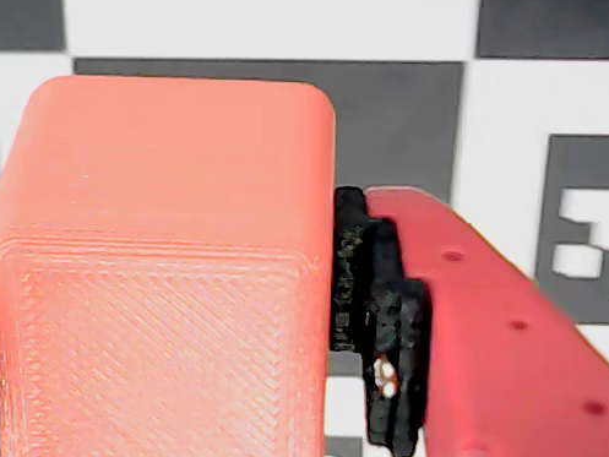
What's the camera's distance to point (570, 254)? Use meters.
0.263

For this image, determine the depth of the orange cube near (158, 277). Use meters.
0.104

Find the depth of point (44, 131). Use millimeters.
116

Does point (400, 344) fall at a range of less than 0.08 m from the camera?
Nope.

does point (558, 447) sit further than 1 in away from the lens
Yep.

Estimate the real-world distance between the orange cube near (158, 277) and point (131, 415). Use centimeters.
2.2

